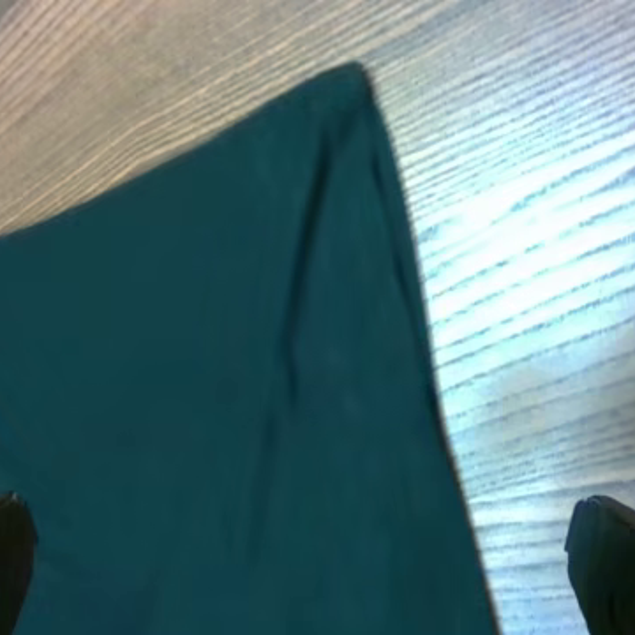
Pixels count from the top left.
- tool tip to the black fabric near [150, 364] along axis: 21.5 cm.
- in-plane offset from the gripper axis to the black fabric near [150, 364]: 8.7 cm to the left and 9.1 cm down.
